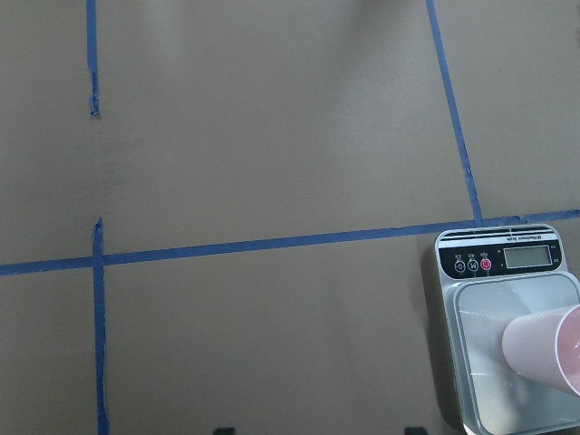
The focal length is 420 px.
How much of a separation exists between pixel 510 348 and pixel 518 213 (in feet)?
0.541

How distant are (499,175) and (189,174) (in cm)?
34.8

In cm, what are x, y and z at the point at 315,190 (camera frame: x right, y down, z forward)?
(2.7, -3.1, 44.7)

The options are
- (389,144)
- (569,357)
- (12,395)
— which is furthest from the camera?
(389,144)

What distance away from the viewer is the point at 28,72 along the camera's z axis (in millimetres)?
427

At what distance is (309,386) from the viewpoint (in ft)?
1.324

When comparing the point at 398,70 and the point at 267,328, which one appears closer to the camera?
the point at 267,328

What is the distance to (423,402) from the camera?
0.416 meters

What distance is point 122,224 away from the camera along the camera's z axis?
41.0 cm

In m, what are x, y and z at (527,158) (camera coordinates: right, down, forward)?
(0.279, -0.073, 0.496)

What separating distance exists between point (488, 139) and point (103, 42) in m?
0.443

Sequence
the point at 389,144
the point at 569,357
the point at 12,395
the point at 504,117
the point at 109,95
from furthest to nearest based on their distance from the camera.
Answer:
the point at 504,117 > the point at 389,144 > the point at 109,95 > the point at 569,357 > the point at 12,395

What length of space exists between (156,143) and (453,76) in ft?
1.157

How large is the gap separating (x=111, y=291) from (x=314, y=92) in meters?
0.296

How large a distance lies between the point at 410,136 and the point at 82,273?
371mm

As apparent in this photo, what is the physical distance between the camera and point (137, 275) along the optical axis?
40.2cm

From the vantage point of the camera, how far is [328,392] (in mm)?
405

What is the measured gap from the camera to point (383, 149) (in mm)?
470

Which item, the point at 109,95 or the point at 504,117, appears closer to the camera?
the point at 109,95

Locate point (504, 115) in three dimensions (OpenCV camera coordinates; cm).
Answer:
(25.6, -12.5, 50.3)

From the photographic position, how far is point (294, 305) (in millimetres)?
418

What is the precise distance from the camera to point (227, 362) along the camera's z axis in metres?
0.397

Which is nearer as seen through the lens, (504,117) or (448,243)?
(448,243)
